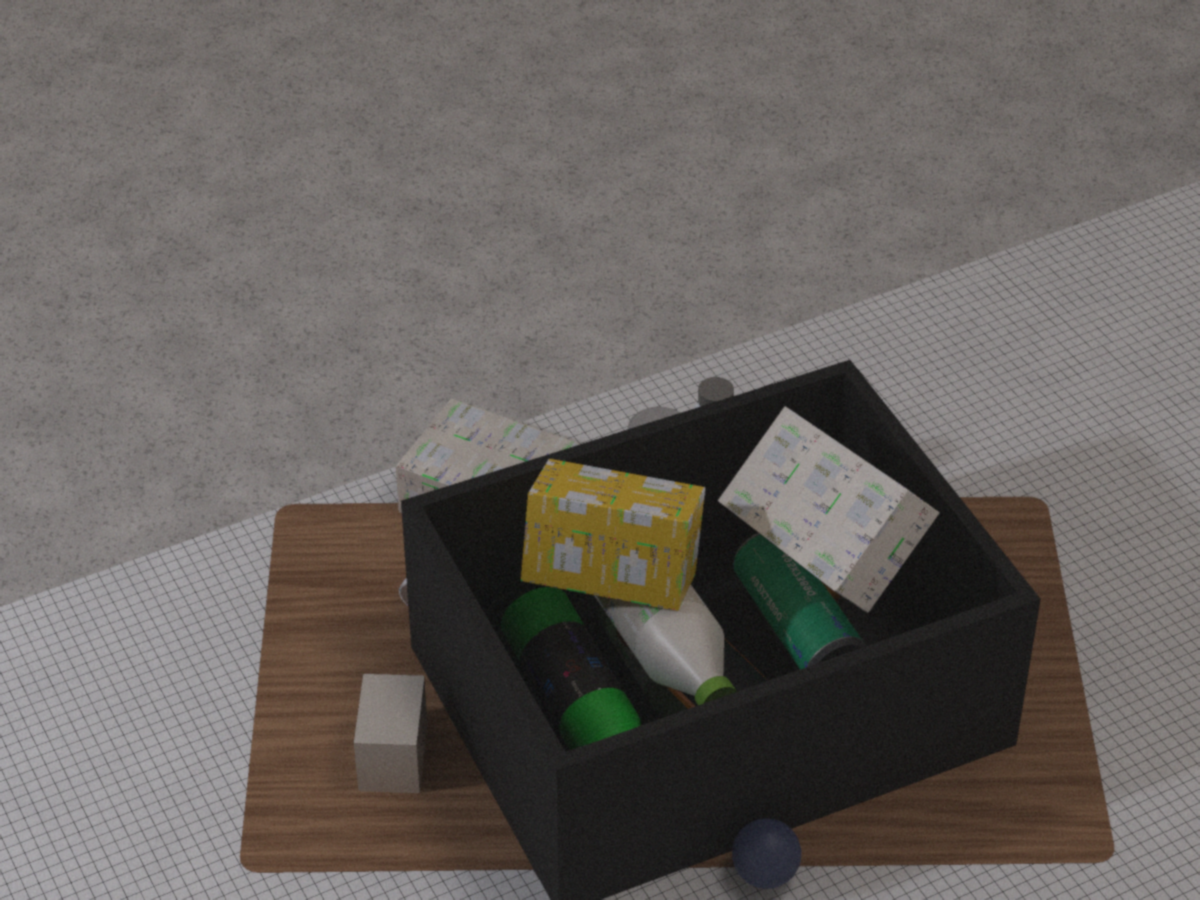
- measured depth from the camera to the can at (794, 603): 210 cm
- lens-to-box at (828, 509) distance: 204 cm
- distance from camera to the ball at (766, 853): 199 cm
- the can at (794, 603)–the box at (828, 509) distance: 10 cm
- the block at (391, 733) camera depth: 206 cm
